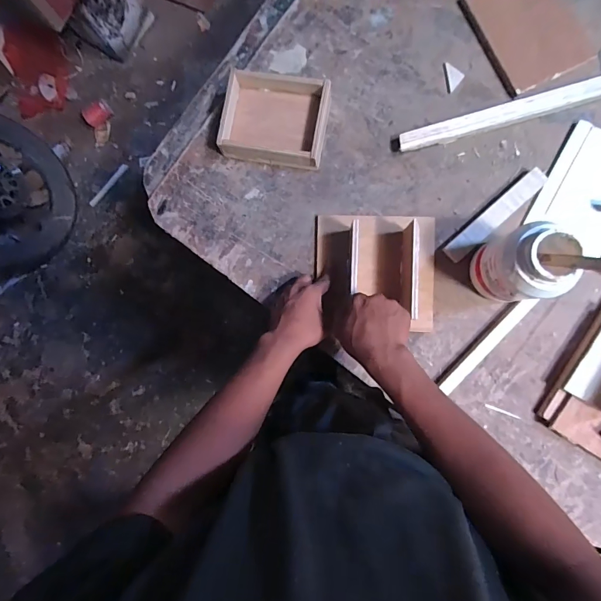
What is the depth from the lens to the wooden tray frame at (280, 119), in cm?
60.6
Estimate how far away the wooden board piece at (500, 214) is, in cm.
58.2
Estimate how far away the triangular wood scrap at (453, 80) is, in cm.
60.4
